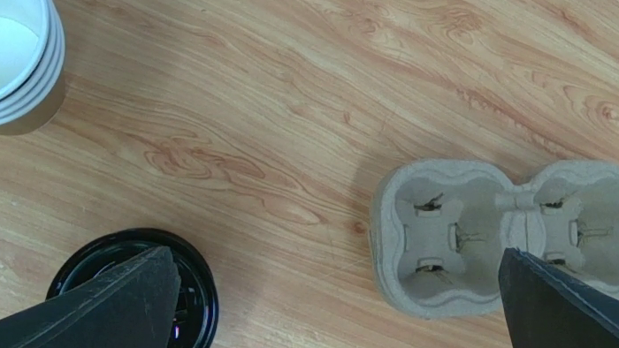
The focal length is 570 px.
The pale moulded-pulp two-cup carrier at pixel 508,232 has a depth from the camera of 15.2 inches.
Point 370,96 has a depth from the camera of 17.3 inches.
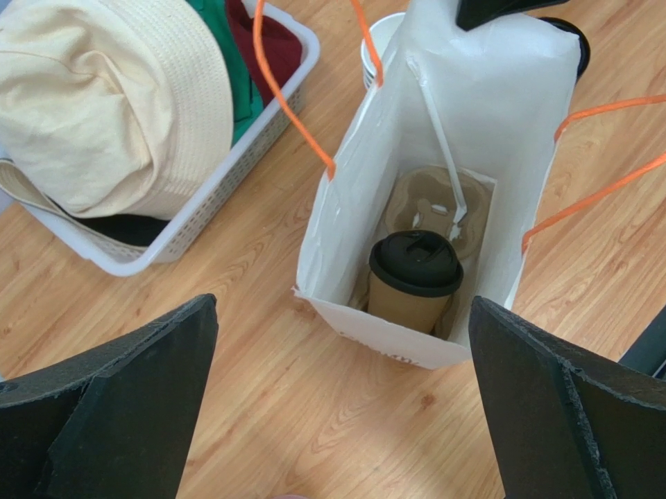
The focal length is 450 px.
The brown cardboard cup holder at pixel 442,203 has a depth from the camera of 18.6 inches.
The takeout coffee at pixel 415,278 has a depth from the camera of 15.4 inches.
